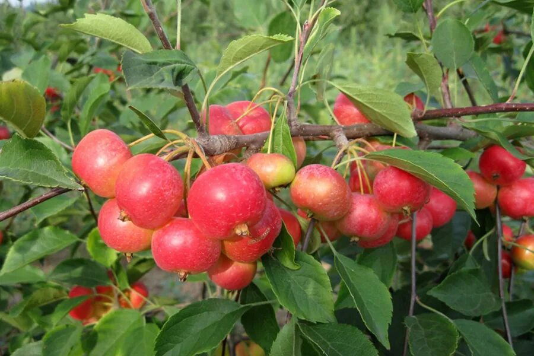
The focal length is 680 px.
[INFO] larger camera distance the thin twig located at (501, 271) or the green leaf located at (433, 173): thin twig
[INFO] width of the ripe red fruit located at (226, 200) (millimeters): 32
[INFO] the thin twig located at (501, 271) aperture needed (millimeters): 3
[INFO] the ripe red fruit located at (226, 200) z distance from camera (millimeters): 272
